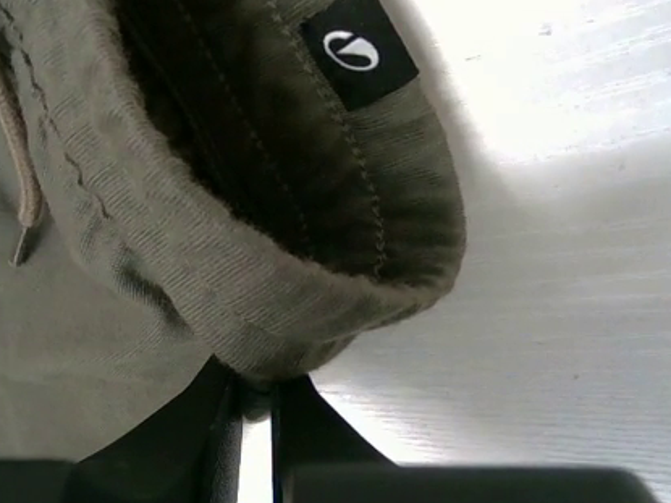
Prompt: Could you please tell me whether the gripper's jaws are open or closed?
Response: Closed, pinching fabric

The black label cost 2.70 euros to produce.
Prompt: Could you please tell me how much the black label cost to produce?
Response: The black label cost 2.70 euros to produce.

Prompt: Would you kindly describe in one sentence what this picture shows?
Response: A black gripper is pinching an olive-green garment with a drawstring and a black label bearing a white logo, over a pale surface.

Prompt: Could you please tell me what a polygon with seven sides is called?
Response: A heptagon

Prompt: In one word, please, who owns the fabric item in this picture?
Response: Unknown

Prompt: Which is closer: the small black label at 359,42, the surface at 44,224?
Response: The small black label at 359,42

